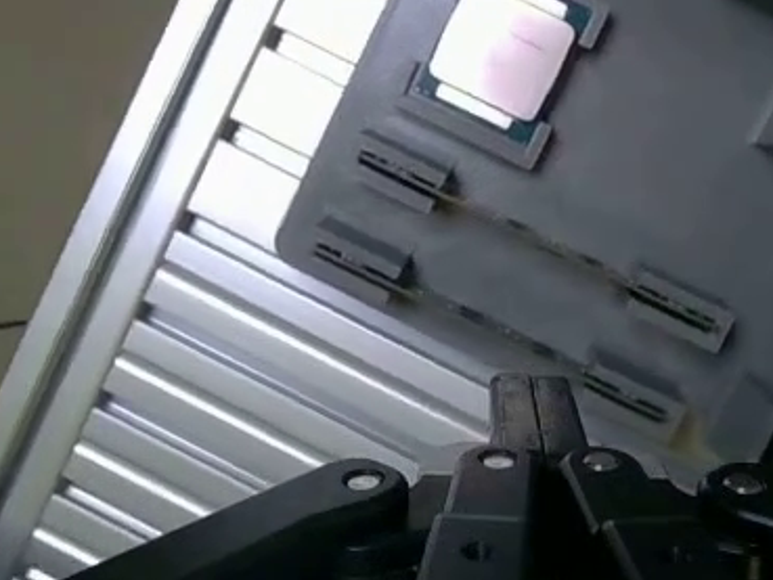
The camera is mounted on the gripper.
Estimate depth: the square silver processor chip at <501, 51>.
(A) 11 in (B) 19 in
(A) 11 in

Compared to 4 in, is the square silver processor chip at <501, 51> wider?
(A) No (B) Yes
(A) No

